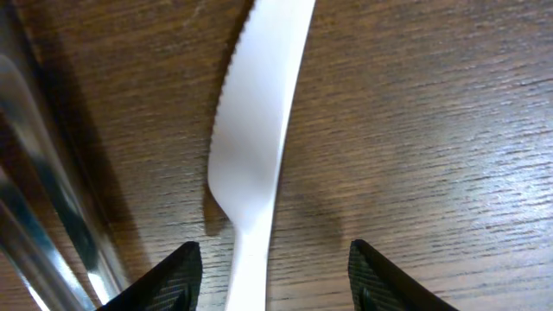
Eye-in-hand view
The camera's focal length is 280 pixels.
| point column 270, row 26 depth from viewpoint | 7.5 centimeters |
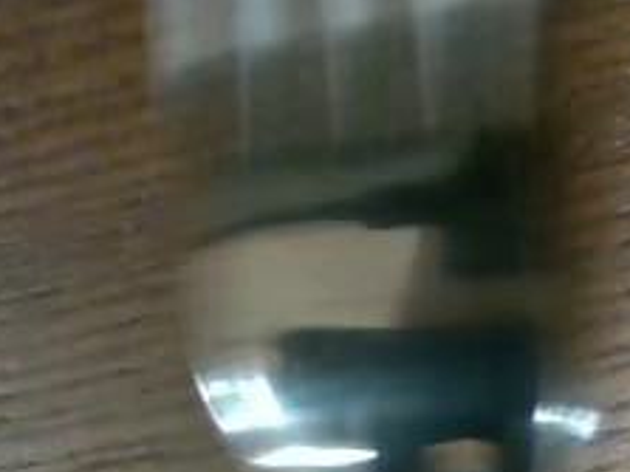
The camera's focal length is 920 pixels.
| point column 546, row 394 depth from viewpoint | 8.2 centimeters |
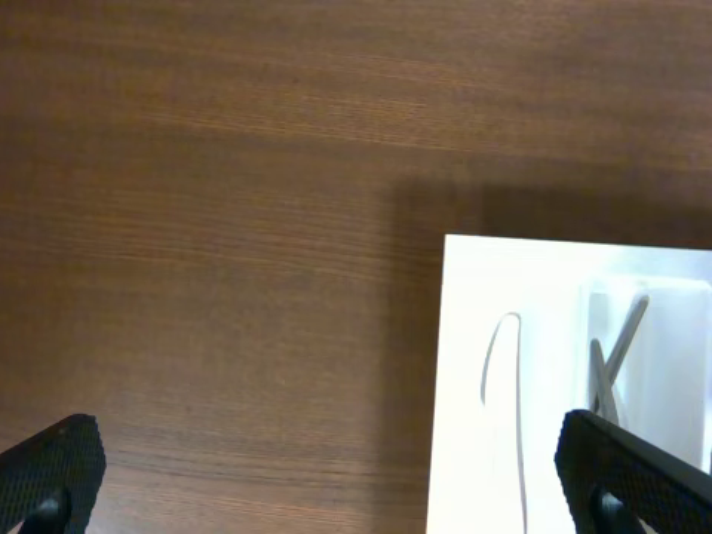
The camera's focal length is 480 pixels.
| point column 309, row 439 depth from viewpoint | 36.4 centimeters |
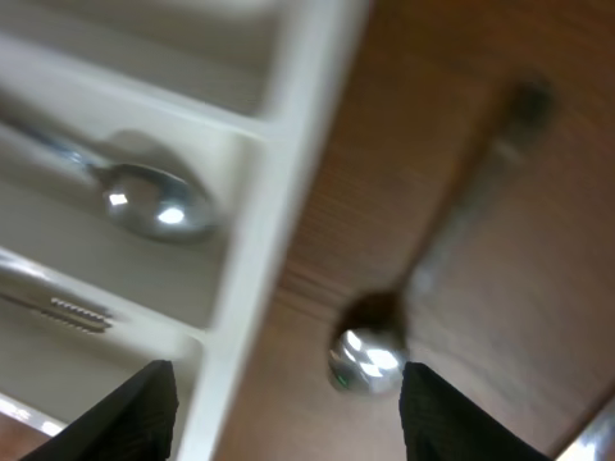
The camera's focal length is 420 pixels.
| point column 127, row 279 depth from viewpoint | 21.3 centimeters |
